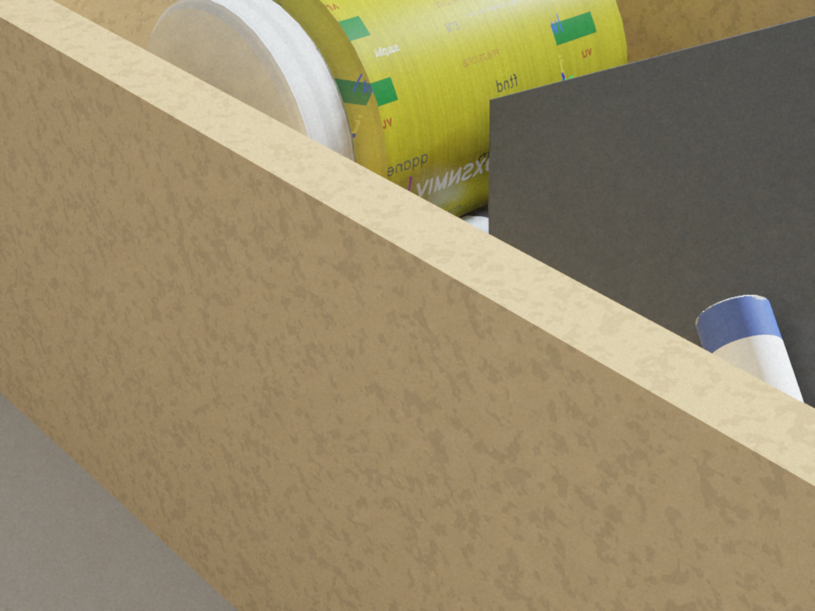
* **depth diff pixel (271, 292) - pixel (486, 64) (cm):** -7
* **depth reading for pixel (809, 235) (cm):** 27
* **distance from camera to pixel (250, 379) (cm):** 28
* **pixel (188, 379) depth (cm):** 30
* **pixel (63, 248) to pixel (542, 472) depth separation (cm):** 11
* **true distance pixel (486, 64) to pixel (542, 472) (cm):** 14
